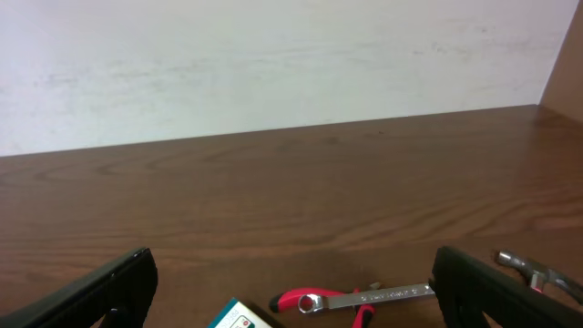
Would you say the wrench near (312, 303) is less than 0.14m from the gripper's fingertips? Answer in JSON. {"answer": false}
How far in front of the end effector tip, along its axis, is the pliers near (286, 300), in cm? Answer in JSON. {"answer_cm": 11.8}
